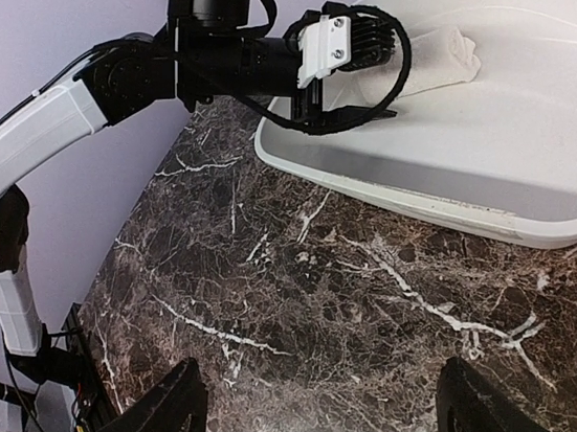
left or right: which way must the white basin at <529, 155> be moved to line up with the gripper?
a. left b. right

a

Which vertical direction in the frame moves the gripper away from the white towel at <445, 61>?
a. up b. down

b

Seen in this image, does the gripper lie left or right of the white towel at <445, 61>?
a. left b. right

a

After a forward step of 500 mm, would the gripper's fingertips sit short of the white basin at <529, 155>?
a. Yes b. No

b

